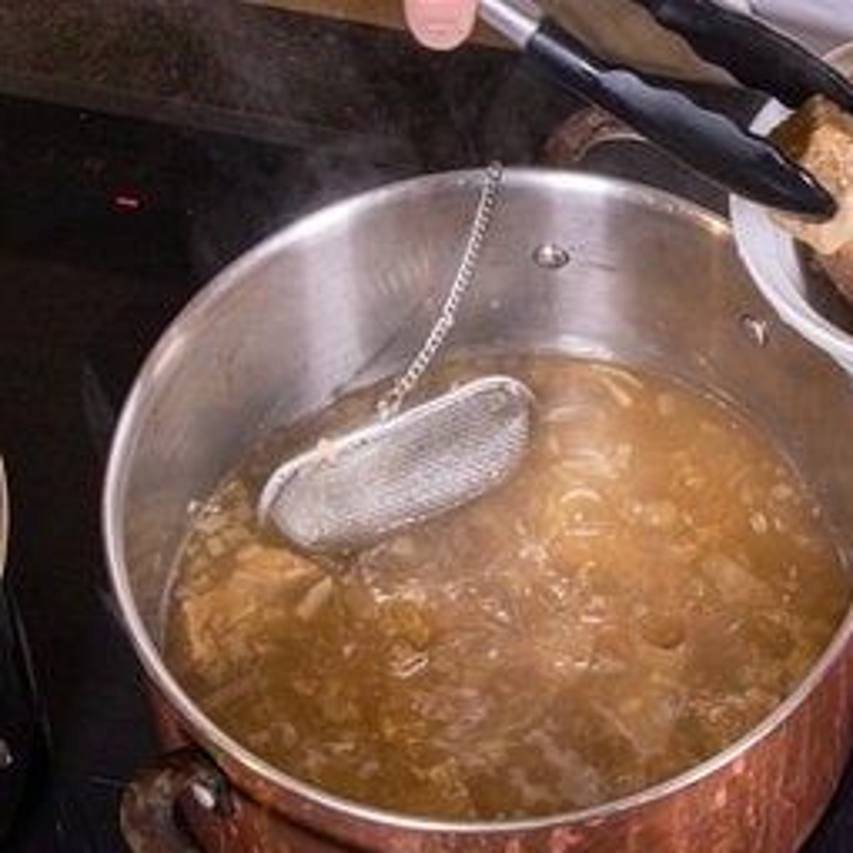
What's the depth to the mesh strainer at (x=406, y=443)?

106.9 cm

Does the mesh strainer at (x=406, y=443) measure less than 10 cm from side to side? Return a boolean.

True

